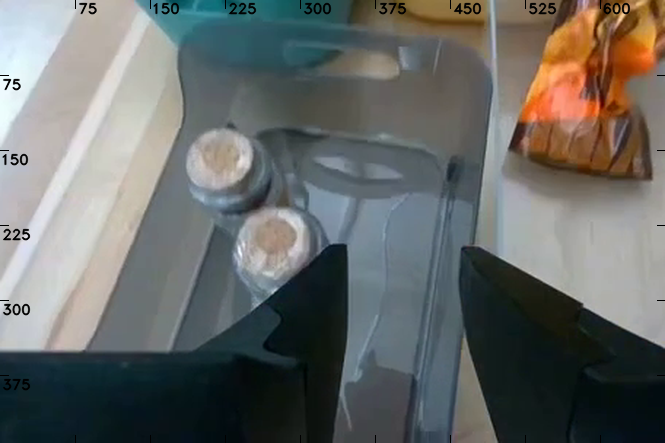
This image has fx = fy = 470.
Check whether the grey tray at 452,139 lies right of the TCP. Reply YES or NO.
YES
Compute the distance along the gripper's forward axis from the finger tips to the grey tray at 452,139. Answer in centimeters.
15.9
